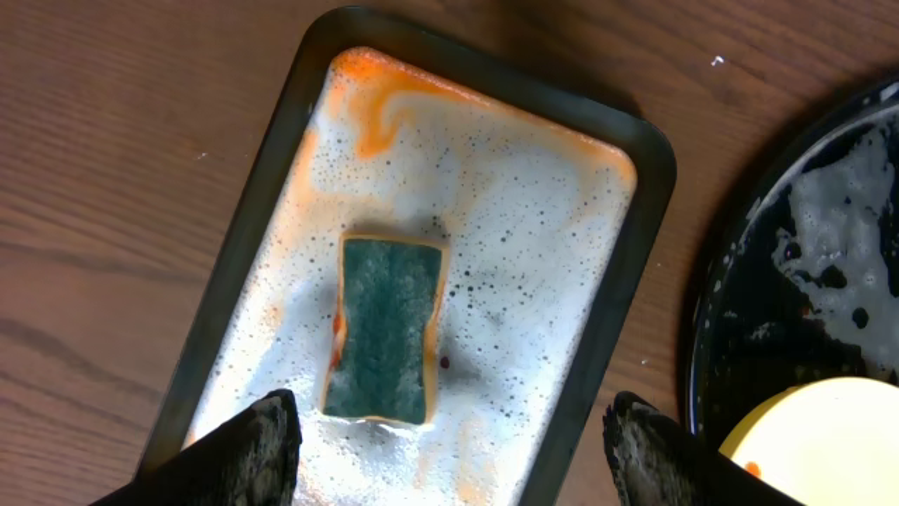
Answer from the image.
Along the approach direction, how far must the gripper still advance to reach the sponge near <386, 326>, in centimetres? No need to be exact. Approximately 11 centimetres.
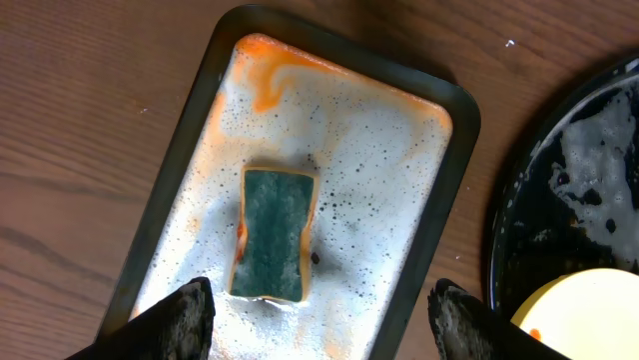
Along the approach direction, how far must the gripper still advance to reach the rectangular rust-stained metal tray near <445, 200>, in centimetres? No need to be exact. Approximately 15 centimetres.
